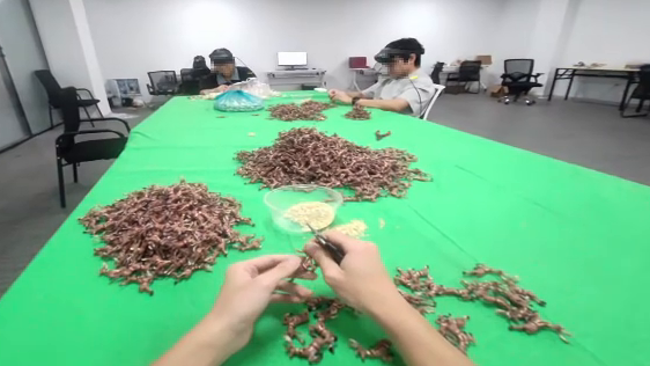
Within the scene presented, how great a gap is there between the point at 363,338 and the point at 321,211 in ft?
1.034

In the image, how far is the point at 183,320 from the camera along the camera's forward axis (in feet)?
1.458

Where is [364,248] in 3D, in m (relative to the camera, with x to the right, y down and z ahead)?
(0.042, 0.096, 0.430)

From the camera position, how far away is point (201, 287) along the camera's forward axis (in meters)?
0.498

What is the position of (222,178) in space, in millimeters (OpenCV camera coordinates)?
(-258, -14, 902)

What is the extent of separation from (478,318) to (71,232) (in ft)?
2.128

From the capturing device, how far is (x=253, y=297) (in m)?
0.378

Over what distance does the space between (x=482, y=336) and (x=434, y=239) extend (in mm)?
215

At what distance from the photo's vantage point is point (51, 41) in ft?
13.037

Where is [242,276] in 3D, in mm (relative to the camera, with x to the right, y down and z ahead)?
(-91, 134, 410)

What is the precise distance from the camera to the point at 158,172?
953 mm

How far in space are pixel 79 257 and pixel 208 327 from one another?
0.345 meters

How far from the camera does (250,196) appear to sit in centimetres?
80.2

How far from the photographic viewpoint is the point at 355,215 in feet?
2.350

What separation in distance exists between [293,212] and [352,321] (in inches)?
11.65

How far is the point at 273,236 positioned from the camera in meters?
0.633

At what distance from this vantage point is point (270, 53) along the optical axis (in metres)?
6.231
